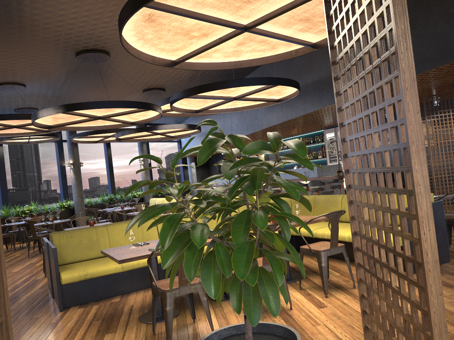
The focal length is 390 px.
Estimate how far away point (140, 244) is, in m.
4.572
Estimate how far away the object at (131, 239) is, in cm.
442.0
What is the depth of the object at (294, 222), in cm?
496.4
